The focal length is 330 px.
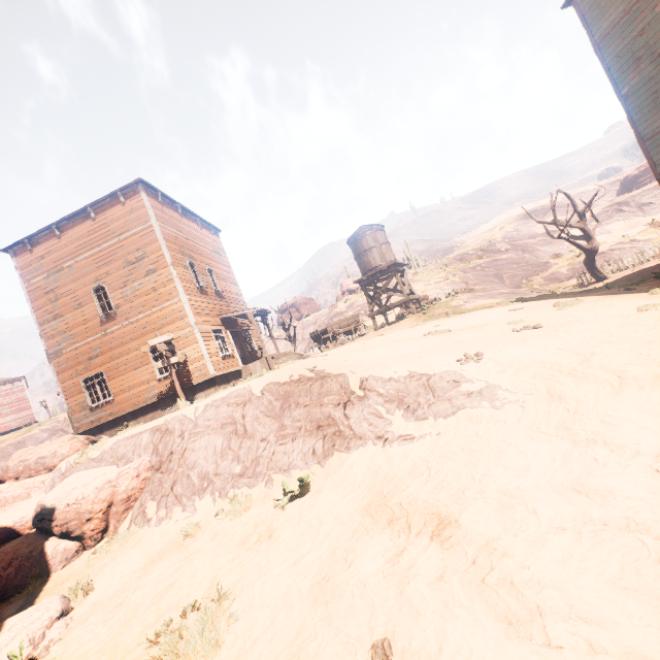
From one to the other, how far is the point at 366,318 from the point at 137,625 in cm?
2939

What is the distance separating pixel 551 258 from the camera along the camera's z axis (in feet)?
105

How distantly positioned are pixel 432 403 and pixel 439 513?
3129 millimetres

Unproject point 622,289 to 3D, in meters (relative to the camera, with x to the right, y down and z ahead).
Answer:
(11.32, -1.58, 12.77)

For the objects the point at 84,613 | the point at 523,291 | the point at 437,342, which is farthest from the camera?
the point at 523,291

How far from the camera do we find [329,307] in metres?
39.8

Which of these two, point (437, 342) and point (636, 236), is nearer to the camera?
point (437, 342)

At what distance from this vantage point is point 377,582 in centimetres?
336

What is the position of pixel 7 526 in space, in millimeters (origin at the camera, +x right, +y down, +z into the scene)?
(-9048, 5516, 9266)

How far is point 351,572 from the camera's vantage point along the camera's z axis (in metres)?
3.65

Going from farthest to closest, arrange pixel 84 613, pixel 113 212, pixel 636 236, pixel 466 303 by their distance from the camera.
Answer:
pixel 636 236, pixel 466 303, pixel 113 212, pixel 84 613

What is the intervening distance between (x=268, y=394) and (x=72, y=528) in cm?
558

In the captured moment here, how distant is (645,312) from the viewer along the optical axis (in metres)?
7.95

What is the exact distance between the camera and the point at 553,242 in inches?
1475

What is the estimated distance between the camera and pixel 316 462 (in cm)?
713

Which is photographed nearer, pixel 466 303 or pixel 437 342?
pixel 437 342

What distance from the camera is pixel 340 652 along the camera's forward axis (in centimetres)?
276

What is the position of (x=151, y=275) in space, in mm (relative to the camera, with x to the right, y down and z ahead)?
(-8734, -2643, 16109)

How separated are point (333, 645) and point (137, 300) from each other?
16912mm

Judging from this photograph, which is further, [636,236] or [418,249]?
[418,249]

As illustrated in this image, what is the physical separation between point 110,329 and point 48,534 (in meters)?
10.1

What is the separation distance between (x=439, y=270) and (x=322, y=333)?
2184cm

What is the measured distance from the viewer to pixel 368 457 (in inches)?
257
